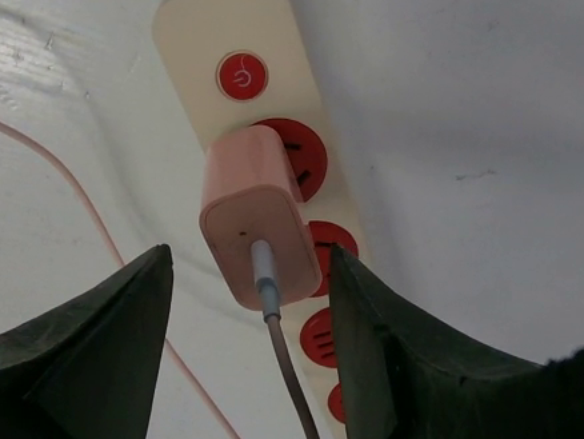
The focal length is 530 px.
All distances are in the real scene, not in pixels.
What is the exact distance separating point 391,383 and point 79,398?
0.046 meters

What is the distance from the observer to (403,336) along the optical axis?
0.084m

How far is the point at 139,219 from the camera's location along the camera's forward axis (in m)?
0.229

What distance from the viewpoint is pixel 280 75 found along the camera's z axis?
171 mm

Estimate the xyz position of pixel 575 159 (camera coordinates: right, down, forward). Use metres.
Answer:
(0.125, -0.027, 0.234)

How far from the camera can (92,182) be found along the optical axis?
21.7 cm

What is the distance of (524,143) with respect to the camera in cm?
22.8

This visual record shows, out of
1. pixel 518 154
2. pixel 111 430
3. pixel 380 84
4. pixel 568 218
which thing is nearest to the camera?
pixel 111 430

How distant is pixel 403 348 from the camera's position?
78 millimetres

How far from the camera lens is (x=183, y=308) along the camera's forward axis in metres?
0.258

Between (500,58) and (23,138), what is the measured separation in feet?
0.633

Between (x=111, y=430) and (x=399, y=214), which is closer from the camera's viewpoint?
(x=111, y=430)

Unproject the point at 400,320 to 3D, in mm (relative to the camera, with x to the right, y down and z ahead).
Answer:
(19, 17, 92)

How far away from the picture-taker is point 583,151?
233 millimetres

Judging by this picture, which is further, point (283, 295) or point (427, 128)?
point (427, 128)

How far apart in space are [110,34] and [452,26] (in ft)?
0.422

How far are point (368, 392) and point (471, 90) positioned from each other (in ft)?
0.526

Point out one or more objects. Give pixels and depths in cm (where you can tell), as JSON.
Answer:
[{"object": "thin pink cable", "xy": [292, 382]}, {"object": "pink square charger plug", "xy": [254, 226], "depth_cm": 14.6}]
